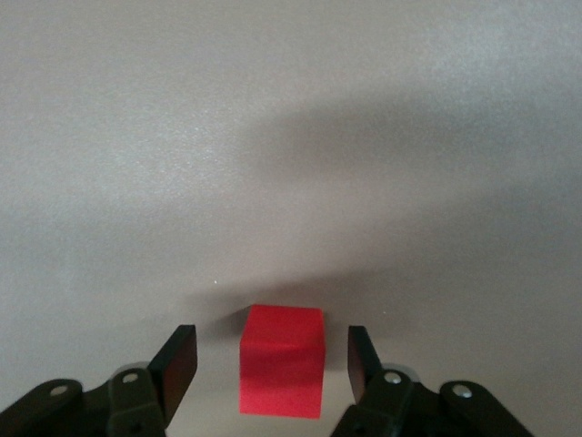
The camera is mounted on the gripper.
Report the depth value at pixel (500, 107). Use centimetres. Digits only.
14
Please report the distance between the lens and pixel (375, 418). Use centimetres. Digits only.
9
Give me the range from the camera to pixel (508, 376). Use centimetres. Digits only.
17
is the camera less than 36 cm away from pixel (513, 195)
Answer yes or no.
yes
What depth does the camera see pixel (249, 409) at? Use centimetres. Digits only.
14
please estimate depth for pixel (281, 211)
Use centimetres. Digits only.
16
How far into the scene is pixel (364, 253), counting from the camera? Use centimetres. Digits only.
16
